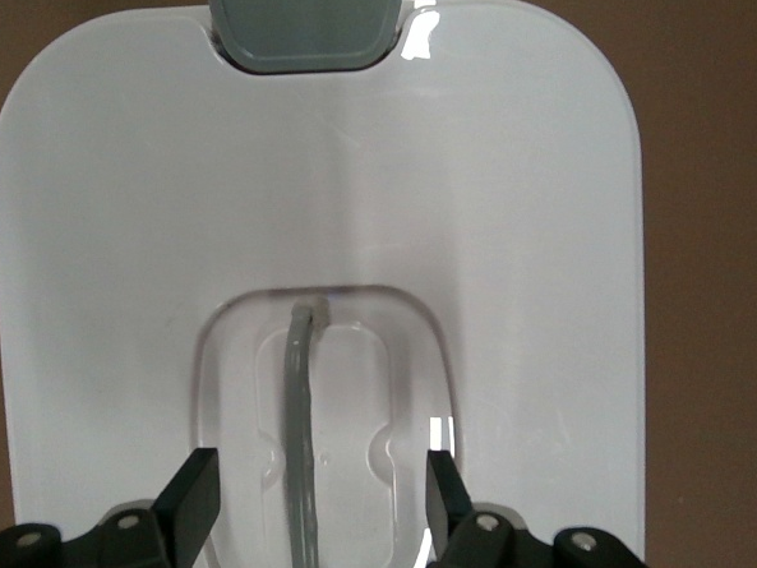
Input: From the wrist camera, does the grey clip show up left or right of the gripper?
(1) right
(2) left
Output: (2) left
Input: How much farther forward along the gripper's axis is the grey clip than the fingertips?
Output: 1.3 cm
